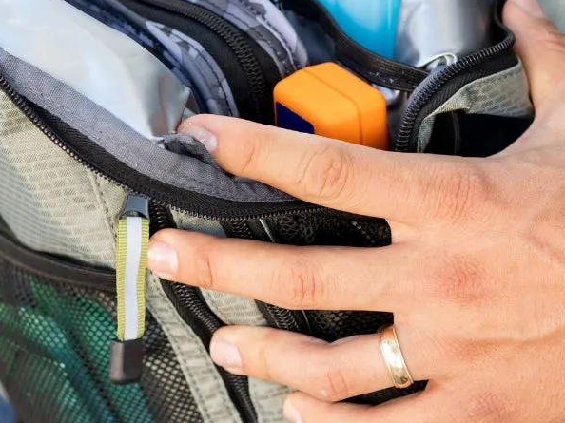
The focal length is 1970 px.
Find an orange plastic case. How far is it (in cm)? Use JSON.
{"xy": [332, 105], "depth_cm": 62.2}
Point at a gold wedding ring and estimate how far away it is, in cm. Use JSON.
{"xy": [393, 356], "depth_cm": 61.4}
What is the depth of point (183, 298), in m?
0.633
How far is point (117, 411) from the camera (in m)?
0.684
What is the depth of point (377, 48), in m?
0.663
